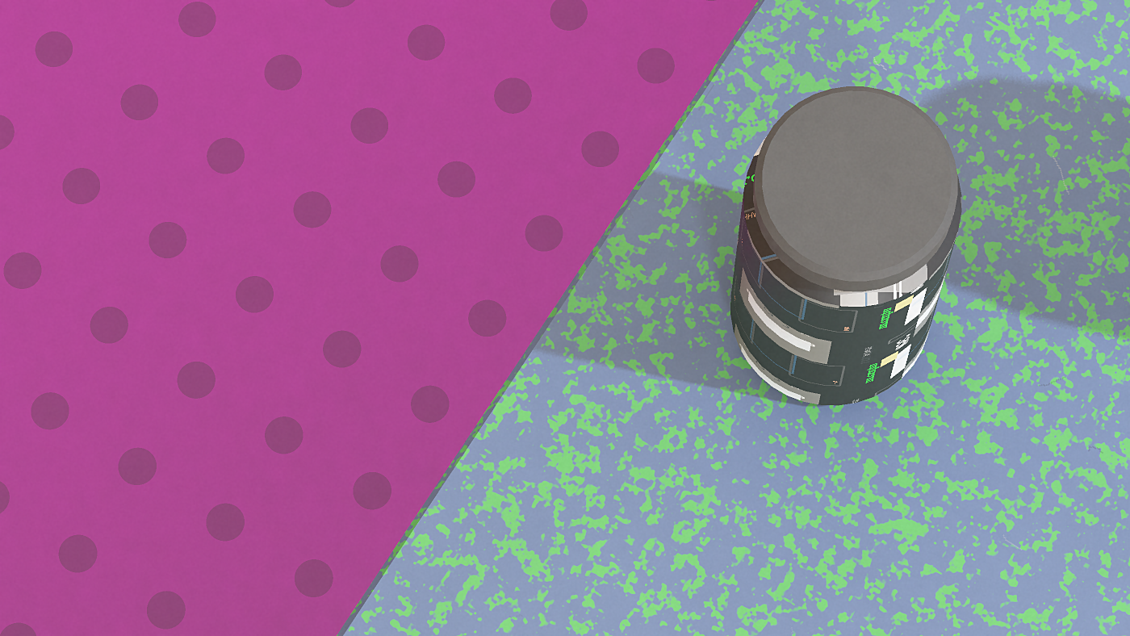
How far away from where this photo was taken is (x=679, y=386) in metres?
1.41

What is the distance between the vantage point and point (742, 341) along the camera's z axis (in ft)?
4.59

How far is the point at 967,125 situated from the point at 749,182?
0.504 ft

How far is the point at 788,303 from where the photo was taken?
1312 mm

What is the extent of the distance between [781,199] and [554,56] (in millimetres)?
800

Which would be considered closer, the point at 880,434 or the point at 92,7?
the point at 880,434

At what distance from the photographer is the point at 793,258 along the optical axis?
4.194 ft

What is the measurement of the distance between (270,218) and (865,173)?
0.80 meters

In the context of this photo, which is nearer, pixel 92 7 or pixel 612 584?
pixel 612 584

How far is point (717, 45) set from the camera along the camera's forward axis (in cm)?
207.5

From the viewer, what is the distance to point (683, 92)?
206.9 cm

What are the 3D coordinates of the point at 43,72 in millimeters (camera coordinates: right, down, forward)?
(-234, -110, 2073)

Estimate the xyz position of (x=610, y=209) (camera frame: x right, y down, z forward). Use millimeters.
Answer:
(20, -48, 2056)

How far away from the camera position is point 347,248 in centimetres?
205.1

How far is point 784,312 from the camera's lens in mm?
1323

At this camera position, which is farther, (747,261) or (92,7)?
(92,7)

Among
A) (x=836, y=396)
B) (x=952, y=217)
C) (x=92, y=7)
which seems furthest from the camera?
(x=92, y=7)

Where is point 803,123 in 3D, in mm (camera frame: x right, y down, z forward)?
(66, -54, 1286)

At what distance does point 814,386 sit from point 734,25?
2.322 ft

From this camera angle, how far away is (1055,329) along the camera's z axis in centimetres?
141.9

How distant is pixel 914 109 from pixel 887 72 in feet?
0.50

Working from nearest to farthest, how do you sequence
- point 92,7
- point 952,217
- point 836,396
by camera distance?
point 952,217 → point 836,396 → point 92,7

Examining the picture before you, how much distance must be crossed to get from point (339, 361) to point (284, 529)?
79 mm
